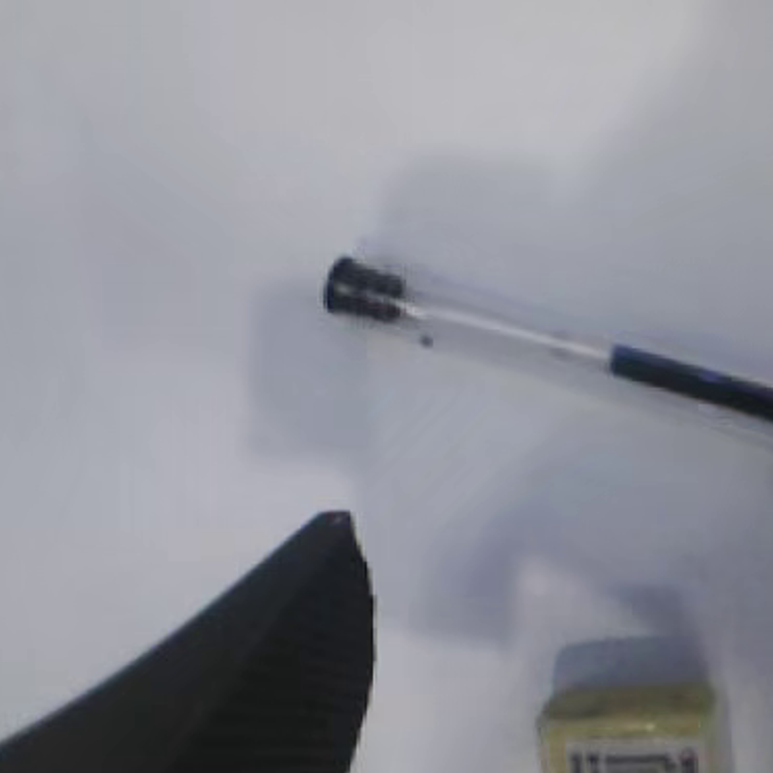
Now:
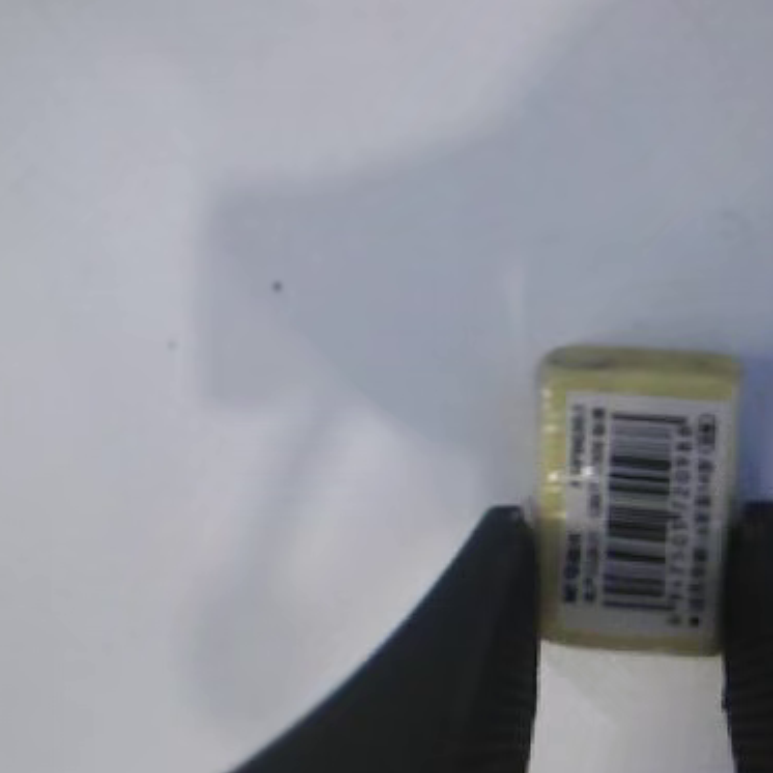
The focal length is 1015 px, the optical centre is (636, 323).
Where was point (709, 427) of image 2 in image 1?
[690, 762]
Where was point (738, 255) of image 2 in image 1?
[703, 597]
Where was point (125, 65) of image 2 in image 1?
[183, 485]
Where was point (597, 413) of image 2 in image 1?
[592, 759]
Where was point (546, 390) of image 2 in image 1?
[545, 741]
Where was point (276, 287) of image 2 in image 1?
hidden
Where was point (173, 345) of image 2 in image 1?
hidden
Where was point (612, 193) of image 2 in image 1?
[591, 553]
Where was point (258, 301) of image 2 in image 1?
hidden
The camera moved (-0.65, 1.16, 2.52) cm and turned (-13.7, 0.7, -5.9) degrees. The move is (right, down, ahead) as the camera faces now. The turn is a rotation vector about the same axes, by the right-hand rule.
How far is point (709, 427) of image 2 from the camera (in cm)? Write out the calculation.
In image 1: (690, 762)
Lens distortion: small
With the camera's turn undone = (690, 762) rotated by (13.7, -0.7, 5.9) degrees = (644, 499)
Parallax in y = 499 - 427 = 72 px
Pixels from centre = 499 - 323 = 176 px
Depth = (focal length · move down - pixels from centre · move ahead) / parallax = (1015 · 1.16 - 176 · 2.52) / 72 = (1177.4 - 443.52) / 72 = 733.88 / 72 = 10.2 cm
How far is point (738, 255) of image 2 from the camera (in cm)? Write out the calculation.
In image 1: (703, 597)
Lens distortion: small
With the camera's turn undone = (703, 597) rotated by (13.7, -0.7, 5.9) degrees = (673, 353)
Parallax in y = 353 - 255 = 98 px
Pixels from centre = 353 - 323 = 30 px
Depth = (focal length · move down - pixels from centre · move ahead) / parallax = (1015 · 1.16 - 30 · 2.52) / 98 = (1177.4 - 75.6) / 98 = 1101.8 / 98 = 11.2 cm
